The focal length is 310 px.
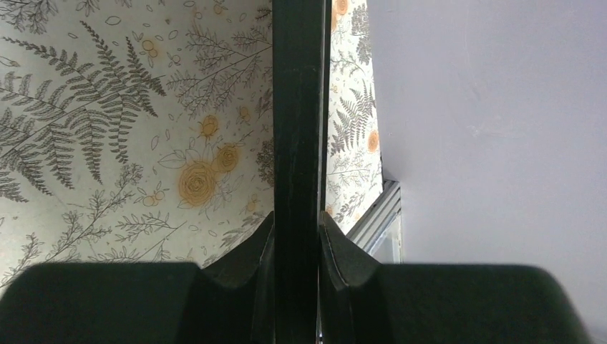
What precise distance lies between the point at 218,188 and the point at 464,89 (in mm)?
444

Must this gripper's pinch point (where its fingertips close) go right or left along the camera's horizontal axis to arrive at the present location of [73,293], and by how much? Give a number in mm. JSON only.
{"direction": "left", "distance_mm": 22}

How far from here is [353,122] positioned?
1.661ft

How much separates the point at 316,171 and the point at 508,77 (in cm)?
50.9

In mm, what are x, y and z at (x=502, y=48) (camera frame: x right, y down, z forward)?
(298, -191, 459)

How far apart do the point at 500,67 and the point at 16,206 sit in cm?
59.3

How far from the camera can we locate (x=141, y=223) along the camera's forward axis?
10.14 inches

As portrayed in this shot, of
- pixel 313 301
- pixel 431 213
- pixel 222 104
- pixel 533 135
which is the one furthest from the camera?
pixel 431 213

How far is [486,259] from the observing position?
67.2cm

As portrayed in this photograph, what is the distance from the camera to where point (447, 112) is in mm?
558

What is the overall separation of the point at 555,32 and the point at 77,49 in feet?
1.804

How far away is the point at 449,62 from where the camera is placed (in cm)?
51.1

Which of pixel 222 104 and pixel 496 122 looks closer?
pixel 222 104

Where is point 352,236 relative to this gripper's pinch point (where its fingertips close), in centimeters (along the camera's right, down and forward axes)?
(9.1, 9.6, 42.4)

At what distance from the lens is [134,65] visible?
0.234 meters

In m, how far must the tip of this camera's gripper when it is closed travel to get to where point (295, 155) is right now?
0.055

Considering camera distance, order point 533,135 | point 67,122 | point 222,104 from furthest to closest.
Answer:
point 533,135 → point 222,104 → point 67,122

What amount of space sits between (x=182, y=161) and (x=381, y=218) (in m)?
0.481

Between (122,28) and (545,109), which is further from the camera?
(545,109)

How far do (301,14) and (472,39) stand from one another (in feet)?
1.620

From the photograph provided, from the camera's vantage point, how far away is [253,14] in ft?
1.027

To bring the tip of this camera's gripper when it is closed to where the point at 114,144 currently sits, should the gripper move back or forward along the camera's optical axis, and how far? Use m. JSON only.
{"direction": "forward", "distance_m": 0.082}

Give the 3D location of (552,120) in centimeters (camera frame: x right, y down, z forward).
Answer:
(38.2, -8.5, 47.0)

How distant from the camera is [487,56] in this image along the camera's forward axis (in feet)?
1.560

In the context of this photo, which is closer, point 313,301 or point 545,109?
point 313,301

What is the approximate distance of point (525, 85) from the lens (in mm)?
466

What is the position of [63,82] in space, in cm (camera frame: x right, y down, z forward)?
(-16.0, -6.1, 20.1)
